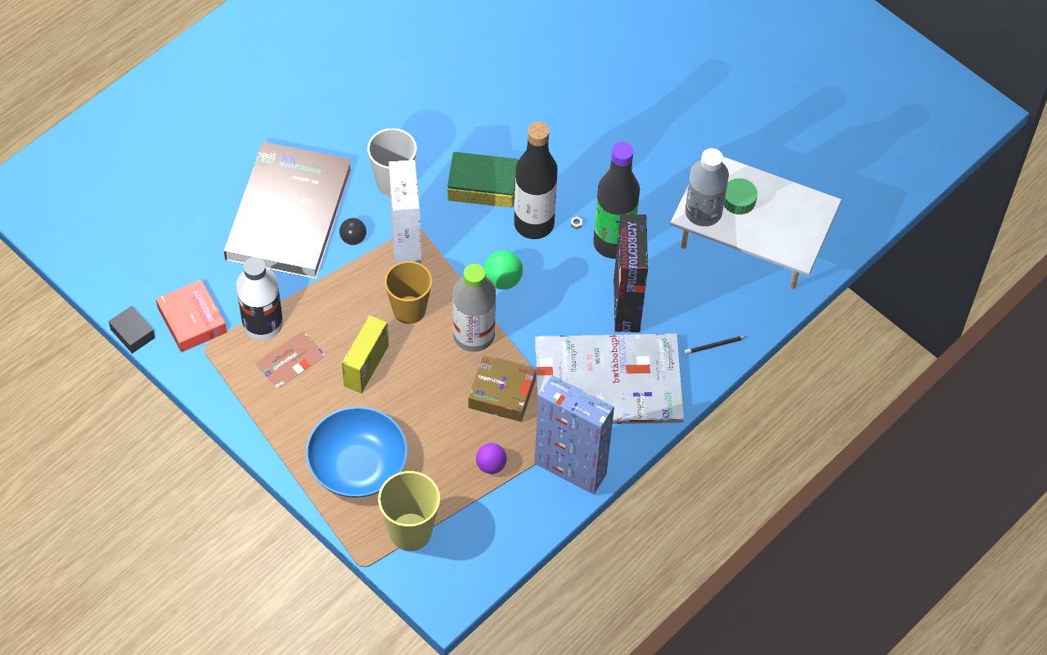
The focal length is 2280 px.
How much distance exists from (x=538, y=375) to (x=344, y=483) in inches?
12.52

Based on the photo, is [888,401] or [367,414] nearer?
[367,414]

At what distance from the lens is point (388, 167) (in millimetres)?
3314

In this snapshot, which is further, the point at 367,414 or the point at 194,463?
the point at 194,463

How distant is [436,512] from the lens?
301.7cm

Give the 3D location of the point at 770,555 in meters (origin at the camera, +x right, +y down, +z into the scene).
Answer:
(0.293, 0.270, 2.701)

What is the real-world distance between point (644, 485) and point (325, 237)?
3.062 feet

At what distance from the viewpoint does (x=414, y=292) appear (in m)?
3.290

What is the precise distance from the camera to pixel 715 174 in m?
3.205

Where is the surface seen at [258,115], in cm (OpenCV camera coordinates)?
(-40.3, -32.2, 346.7)

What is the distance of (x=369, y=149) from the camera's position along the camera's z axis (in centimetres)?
333.0

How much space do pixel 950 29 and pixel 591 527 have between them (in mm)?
1071

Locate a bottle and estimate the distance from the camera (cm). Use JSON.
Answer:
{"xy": [474, 309], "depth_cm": 316.0}

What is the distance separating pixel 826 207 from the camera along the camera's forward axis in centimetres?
331.8

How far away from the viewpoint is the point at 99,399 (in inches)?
160.28

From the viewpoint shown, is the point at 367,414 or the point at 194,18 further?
the point at 194,18

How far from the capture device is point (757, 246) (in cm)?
328.1

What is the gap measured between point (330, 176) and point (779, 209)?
66.5cm
